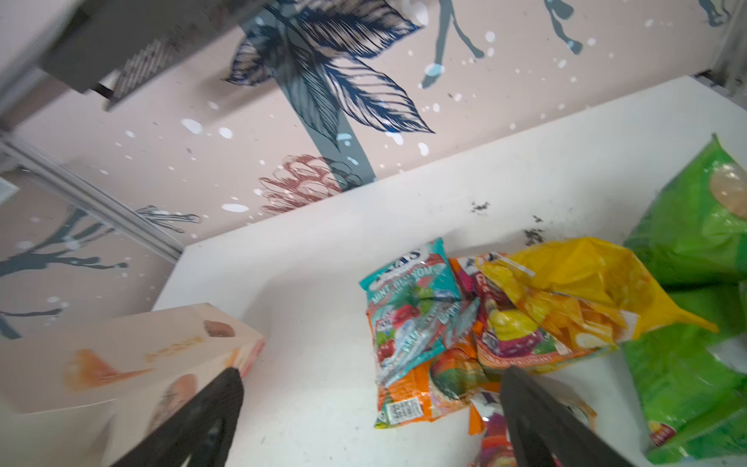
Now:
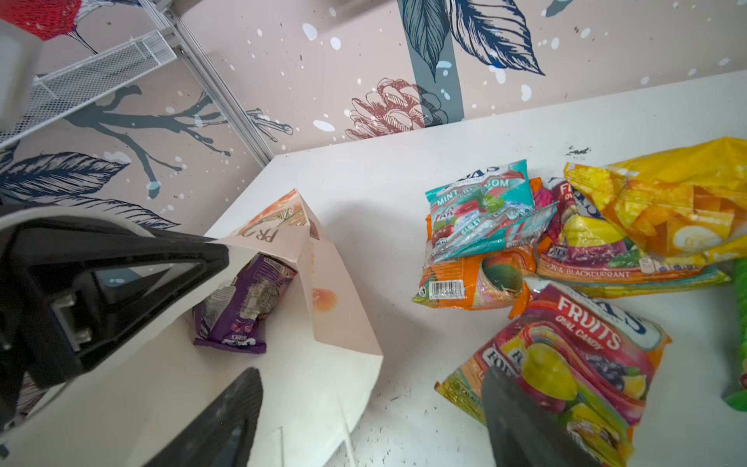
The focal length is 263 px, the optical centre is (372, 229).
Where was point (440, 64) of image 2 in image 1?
[340, 137]
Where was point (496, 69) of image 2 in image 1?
[392, 134]
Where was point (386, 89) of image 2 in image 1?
[293, 164]
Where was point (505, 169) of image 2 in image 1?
[425, 254]
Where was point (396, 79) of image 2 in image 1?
[300, 154]
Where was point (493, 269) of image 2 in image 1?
[441, 377]
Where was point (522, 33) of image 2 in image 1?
[406, 103]
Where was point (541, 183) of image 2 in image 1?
[460, 267]
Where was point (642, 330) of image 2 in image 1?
hidden
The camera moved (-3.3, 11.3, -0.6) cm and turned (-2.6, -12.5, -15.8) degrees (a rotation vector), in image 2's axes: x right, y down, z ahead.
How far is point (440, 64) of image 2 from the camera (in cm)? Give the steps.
In image 1: (340, 137)
Lens distortion: small, but non-square pixels can throw off triangulation
Estimated depth ≈ 51.3 cm
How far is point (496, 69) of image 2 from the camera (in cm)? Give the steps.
In image 1: (392, 134)
Lens distortion: small, but non-square pixels can throw off triangulation
Estimated depth ≈ 48.2 cm
